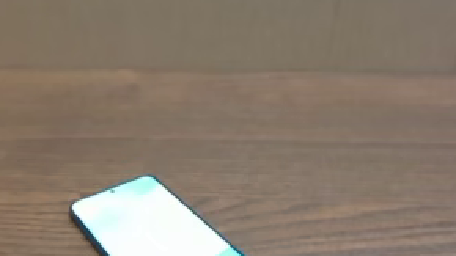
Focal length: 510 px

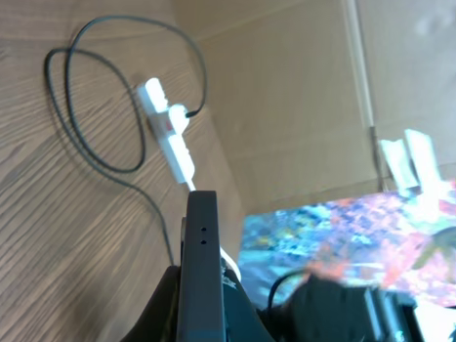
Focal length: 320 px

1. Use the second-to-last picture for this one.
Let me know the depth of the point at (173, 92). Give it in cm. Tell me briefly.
Approximately 56.7 centimeters.
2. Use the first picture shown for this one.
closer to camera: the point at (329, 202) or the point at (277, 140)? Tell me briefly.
The point at (329, 202), it seems.
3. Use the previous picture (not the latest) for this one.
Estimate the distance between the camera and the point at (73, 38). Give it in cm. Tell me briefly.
Somewhere near 56.4 centimeters.
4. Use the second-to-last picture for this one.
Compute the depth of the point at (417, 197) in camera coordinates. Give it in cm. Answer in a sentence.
It's about 43.2 centimeters away.
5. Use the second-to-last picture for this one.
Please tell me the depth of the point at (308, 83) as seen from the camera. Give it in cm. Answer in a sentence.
Its depth is about 60.2 centimeters.
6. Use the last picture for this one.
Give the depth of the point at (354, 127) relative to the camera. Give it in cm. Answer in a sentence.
The depth is 93.8 centimeters.
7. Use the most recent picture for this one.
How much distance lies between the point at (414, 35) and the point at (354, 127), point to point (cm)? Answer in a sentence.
The distance is about 26.4 centimeters.
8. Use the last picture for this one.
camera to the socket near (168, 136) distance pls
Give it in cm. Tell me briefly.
Approximately 58.0 centimeters.
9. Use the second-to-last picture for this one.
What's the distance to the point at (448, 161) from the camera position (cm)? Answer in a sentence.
Its depth is about 48.2 centimeters.
